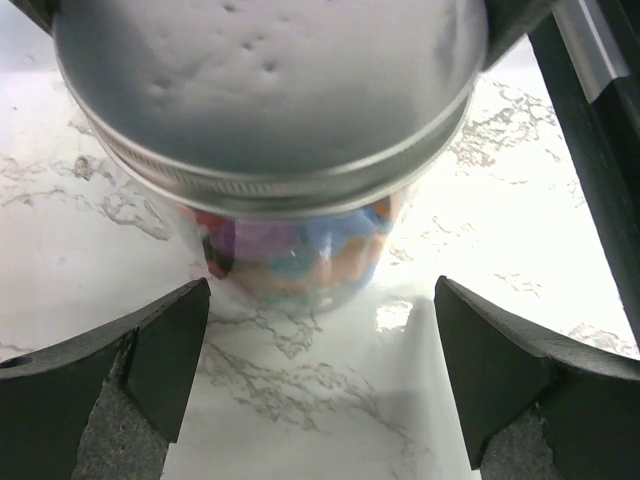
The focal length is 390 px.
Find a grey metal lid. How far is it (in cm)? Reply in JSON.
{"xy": [274, 107], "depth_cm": 6.6}
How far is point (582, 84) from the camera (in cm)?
23.0
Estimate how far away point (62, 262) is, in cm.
15.6
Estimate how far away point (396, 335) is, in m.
0.153
